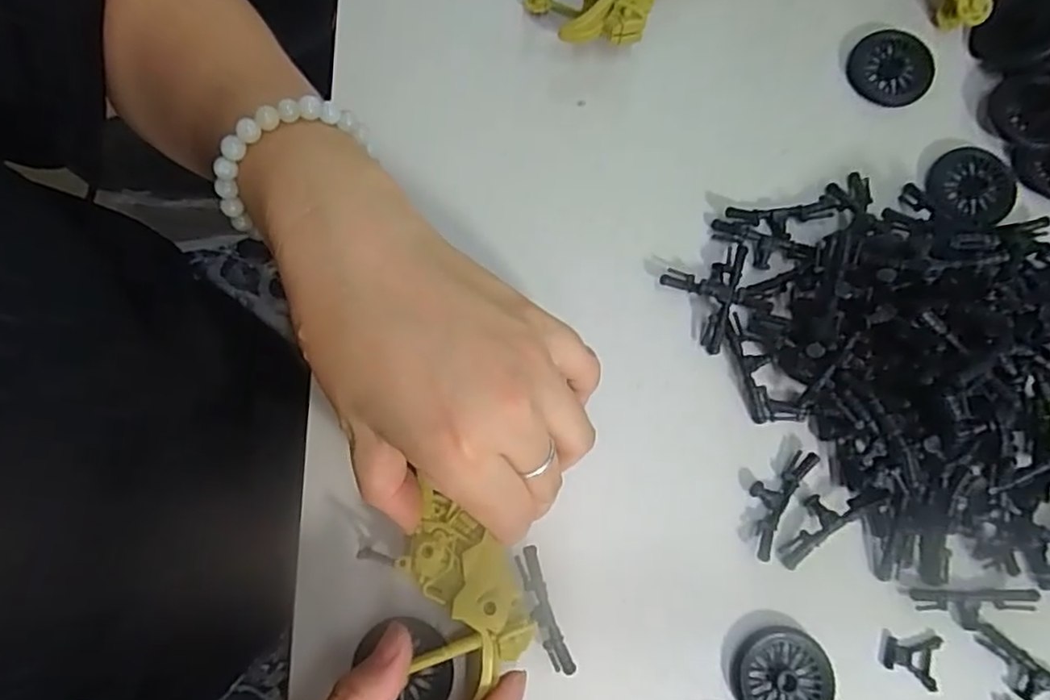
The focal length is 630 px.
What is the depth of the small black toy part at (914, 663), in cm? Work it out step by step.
Edges: (881, 642), (942, 642)
Real size: about 2.4 cm
Size in pixels = 942 - 881 = 61 px
Distance from the camera = focal length * real size / size in pixels = 630 * 2.4 / 61 = 24.8 cm
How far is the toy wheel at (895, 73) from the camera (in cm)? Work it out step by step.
Edges: (845, 68), (935, 68)
Real size: about 4.3 cm
Size in pixels = 935 - 845 = 90 px
Distance from the camera = focal length * real size / size in pixels = 630 * 4.3 / 90 = 30.1 cm
